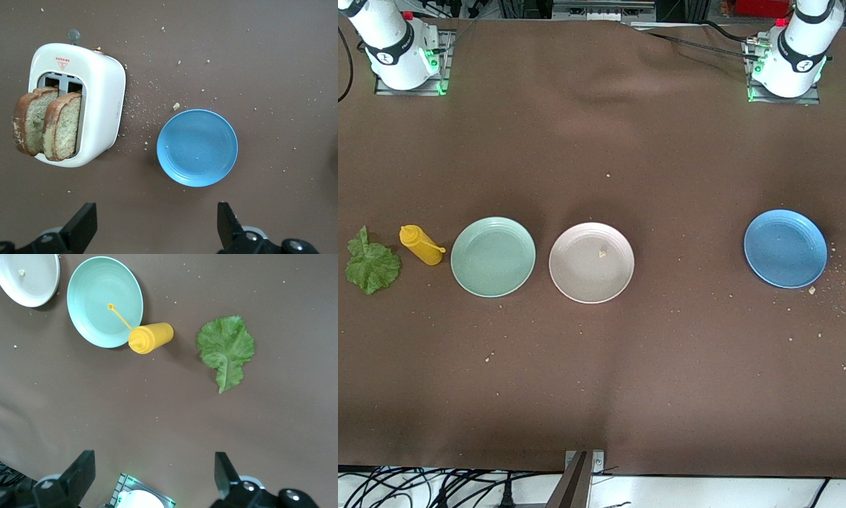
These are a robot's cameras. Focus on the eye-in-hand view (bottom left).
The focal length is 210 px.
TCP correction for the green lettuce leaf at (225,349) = 5.3 in to the right / 3.9 in up.
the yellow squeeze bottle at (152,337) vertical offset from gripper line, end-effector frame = 4.4 in up.
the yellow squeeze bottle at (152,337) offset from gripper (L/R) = 0.7 in to the left.
